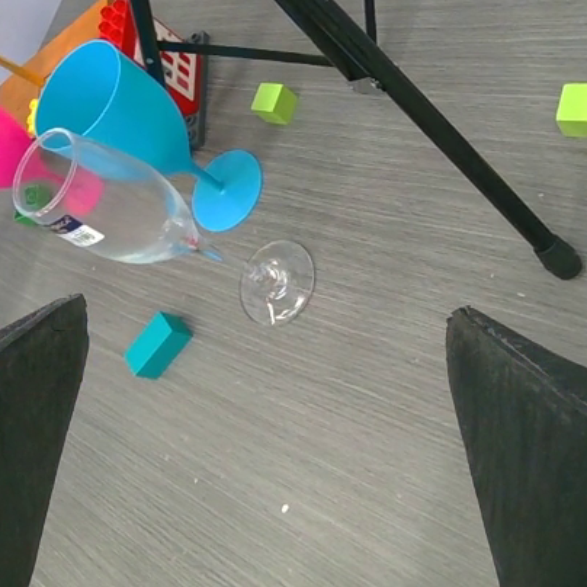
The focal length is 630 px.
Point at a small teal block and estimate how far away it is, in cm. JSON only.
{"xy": [164, 336], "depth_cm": 49.7}
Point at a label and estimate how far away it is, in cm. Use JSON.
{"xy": [71, 230], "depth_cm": 32.0}
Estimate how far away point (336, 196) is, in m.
0.476
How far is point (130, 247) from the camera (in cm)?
34.4
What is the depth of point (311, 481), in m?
0.413
